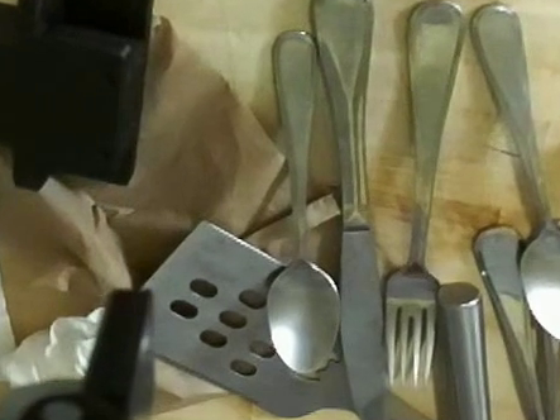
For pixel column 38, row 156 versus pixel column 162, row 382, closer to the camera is pixel column 38, row 156.
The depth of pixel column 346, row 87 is 41 cm.
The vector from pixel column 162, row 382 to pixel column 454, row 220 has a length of 18 cm.
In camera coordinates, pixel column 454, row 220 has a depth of 45 cm.
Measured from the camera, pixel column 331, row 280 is 46 cm away.
